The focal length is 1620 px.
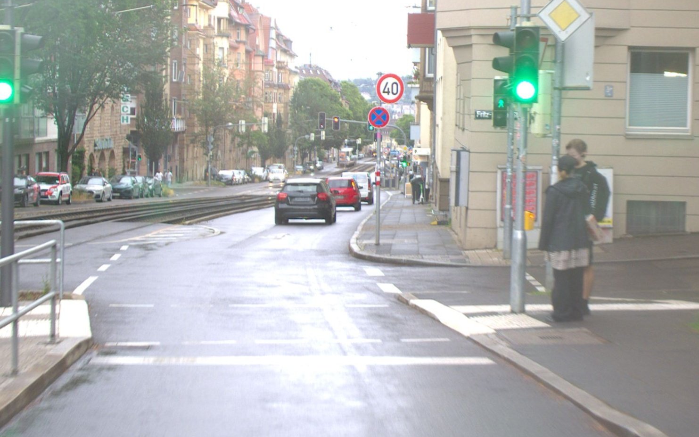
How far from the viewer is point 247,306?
715 inches

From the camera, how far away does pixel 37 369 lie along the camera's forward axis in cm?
1257

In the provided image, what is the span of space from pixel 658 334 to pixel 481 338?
168 cm

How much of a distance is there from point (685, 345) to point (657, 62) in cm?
2160

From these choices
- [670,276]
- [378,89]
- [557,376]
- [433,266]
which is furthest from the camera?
[378,89]

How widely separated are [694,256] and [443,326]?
1104 cm

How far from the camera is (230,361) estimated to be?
1303 cm

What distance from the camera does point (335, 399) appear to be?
11021 mm

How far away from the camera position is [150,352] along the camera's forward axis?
1387 centimetres

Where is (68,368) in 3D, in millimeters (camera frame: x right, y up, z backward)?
(-2117, -1126, -12180)

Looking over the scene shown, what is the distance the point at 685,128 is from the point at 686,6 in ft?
7.16

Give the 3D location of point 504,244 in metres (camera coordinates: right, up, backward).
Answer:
(2.79, -0.48, -29.14)

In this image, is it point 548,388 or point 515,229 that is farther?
point 515,229

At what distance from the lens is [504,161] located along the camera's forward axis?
95.6 feet

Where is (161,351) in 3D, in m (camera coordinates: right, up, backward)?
(-1.61, -1.13, -13.84)

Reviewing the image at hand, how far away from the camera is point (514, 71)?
2900 centimetres

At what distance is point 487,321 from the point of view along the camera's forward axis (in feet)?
54.4

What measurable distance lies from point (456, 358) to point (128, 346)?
294 centimetres

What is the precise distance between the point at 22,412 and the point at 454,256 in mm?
17536

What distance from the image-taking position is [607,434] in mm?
9553

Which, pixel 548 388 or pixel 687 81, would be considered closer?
pixel 548 388

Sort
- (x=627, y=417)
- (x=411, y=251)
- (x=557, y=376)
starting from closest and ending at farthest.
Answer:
(x=627, y=417) < (x=557, y=376) < (x=411, y=251)

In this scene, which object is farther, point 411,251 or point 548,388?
point 411,251
